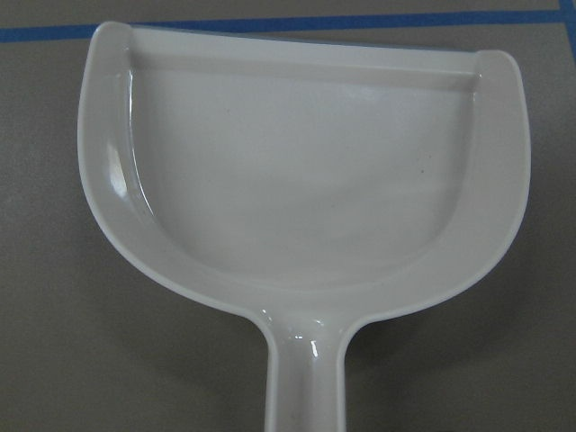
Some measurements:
Q1. Give the 3D distance separating the spot at pixel (x=178, y=398) and the spot at pixel (x=376, y=251). Use metres.
A1. 0.130

Q2. What is the Euclidean distance between the spot at pixel (x=42, y=71) and the spot at pixel (x=295, y=238)? Use metres.
A2. 0.187

Q3. Work out whether the spot at pixel (x=42, y=71) or the spot at pixel (x=499, y=195) is the more distant one.
A3. spot at pixel (x=42, y=71)

Q4. Next, the distance between the spot at pixel (x=499, y=195) and the spot at pixel (x=427, y=140). Use metres.
A4. 0.052

Q5. Camera distance of the spot at pixel (x=295, y=238)? Use metres.
A5. 0.230

Q6. Camera-to-spot at pixel (x=90, y=323) range? Use metres.
A6. 0.224

